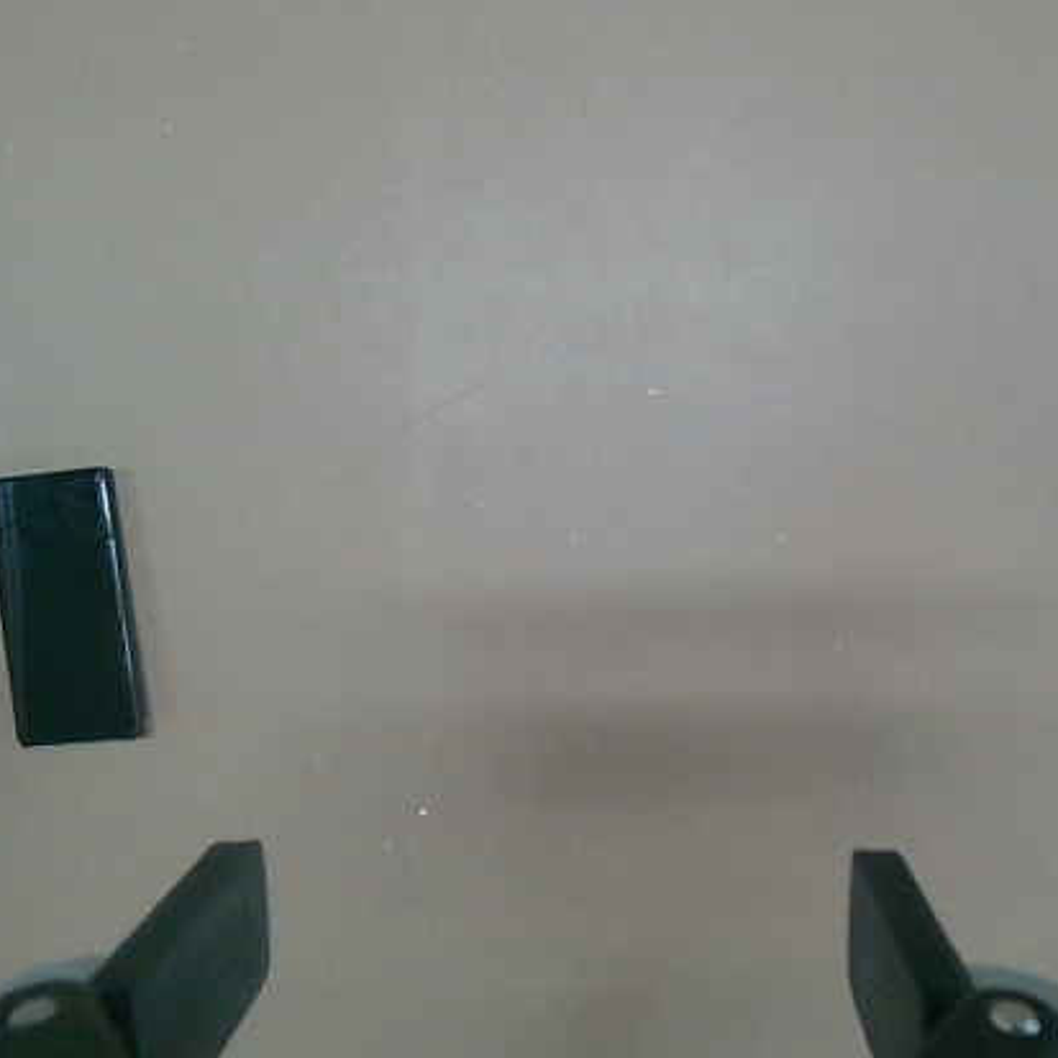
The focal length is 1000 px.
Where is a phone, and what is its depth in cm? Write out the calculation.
Location: (55, 521)
Opposite edges: (47, 476), (85, 742)
Span in pixels = sqrt((85 - 47)^2 + (742 - 476)^2) = 269 px
True span: about 15.5 cm
Distance = focal length * true span / span in pixels = 1000 * 15.5 / 269 = 57.6 cm
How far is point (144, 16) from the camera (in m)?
0.540
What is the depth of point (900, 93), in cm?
53.9
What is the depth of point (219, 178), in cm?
54.7
